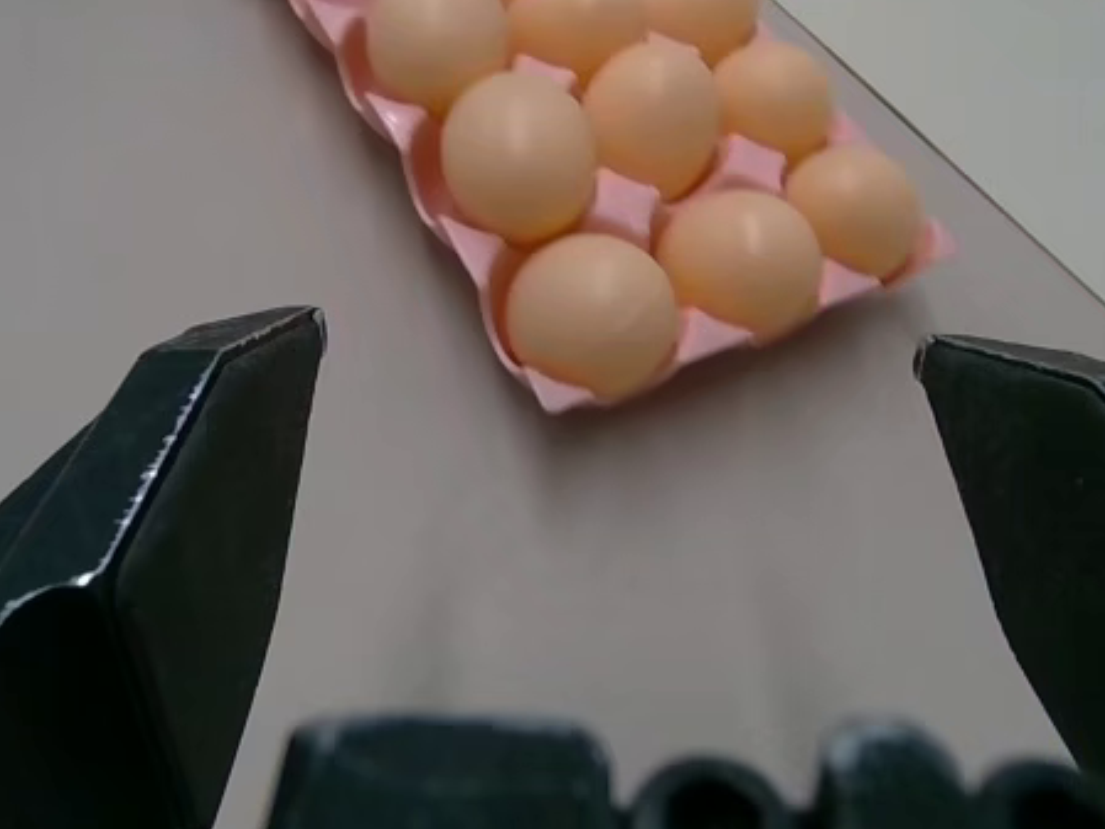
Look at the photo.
Operator: Determine whether the close-up smooth tan-orange oval egg at (x=737, y=249) is wider than 2 centimetres. Reply YES or NO.
Robot: YES
